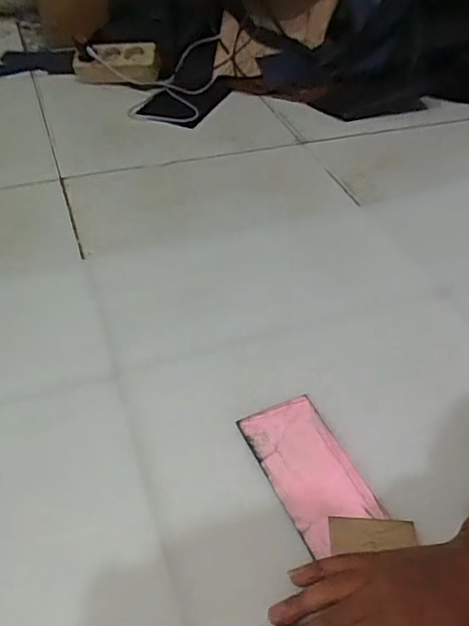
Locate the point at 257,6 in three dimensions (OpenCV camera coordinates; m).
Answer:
(0.043, -0.583, 1.055)

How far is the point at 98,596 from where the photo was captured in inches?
14.88

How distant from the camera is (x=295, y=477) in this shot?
0.45m

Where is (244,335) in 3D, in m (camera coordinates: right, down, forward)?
(0.010, 0.026, 0.571)

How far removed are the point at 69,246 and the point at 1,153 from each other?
29.4 centimetres

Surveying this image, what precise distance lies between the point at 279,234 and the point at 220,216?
8.5 cm

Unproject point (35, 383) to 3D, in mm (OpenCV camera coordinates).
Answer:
(-199, 71, 517)

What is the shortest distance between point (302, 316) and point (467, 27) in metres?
0.69

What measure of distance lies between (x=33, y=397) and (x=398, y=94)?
0.82 metres

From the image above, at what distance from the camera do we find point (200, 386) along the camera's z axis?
523 mm

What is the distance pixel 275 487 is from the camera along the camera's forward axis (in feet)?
1.45

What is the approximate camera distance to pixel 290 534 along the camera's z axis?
0.41m

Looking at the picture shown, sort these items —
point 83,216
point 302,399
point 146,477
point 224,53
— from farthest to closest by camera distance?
point 224,53 → point 83,216 → point 302,399 → point 146,477

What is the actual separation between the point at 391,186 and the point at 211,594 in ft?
2.11

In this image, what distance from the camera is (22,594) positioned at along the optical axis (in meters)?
0.37

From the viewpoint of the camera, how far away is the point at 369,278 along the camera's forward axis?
65.8 centimetres

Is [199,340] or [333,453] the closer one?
[333,453]

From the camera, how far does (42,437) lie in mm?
479

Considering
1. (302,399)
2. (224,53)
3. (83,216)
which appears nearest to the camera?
(302,399)

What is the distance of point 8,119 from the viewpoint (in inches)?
35.84

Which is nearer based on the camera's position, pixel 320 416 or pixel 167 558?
pixel 167 558

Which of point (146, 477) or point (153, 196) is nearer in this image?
point (146, 477)

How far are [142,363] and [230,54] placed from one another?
0.68 meters
